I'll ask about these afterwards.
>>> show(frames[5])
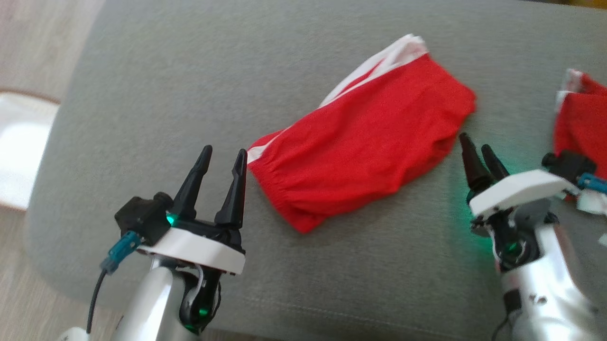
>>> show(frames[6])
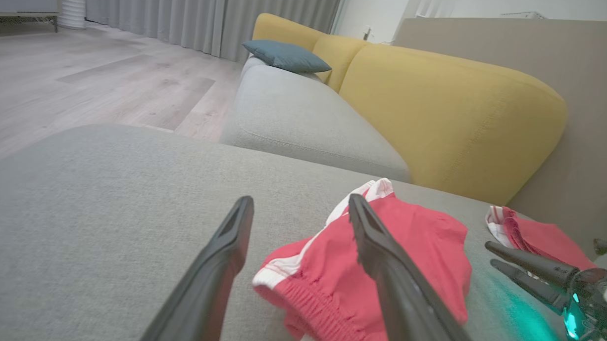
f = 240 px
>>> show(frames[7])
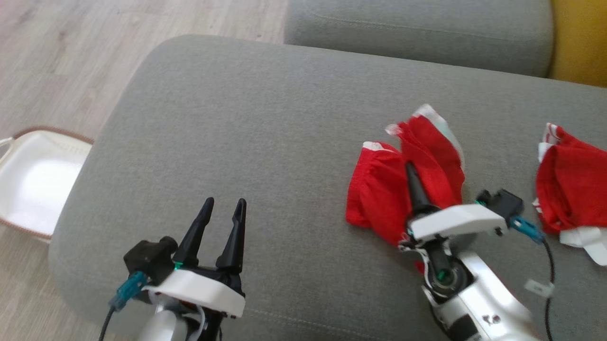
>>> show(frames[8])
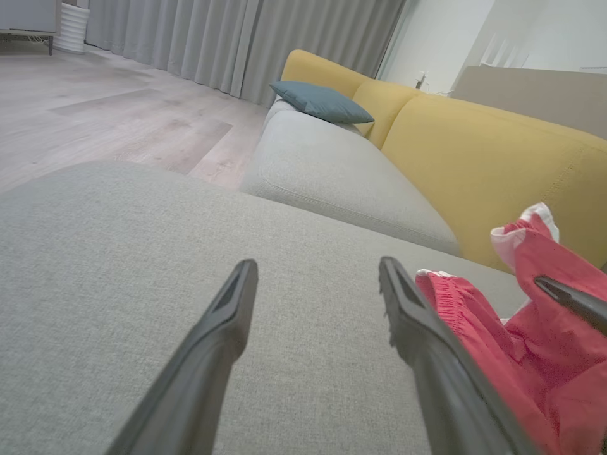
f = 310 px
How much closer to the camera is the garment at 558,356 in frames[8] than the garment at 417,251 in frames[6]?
6.2 cm
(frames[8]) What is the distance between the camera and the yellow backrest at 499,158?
79.7 cm
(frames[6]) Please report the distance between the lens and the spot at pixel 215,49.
329.3 cm
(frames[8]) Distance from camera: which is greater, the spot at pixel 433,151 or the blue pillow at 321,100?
The blue pillow at 321,100
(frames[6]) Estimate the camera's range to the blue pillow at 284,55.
158.3 cm
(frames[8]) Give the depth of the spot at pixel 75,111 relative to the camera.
155.7 cm
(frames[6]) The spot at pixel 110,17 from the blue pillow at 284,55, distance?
290.4 cm
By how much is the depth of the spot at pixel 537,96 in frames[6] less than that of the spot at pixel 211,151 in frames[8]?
113.0 cm
